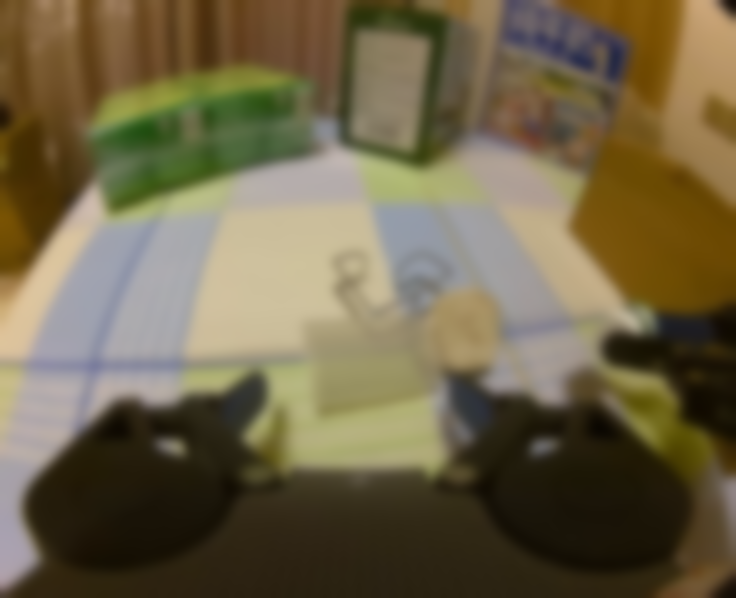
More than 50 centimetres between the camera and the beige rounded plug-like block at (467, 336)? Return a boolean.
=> false
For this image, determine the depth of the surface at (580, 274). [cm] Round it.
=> approximately 29 centimetres
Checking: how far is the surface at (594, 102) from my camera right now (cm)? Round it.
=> approximately 41 centimetres
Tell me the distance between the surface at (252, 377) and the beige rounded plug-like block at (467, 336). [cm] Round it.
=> approximately 13 centimetres
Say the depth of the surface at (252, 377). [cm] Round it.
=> approximately 13 centimetres
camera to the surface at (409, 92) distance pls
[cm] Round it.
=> approximately 35 centimetres
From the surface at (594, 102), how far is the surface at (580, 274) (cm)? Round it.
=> approximately 36 centimetres
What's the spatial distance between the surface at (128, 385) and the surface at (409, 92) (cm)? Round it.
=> approximately 40 centimetres
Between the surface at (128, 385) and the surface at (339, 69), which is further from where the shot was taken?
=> the surface at (339, 69)
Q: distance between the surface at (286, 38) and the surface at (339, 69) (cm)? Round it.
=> approximately 24 centimetres
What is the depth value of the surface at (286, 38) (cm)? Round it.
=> approximately 99 centimetres
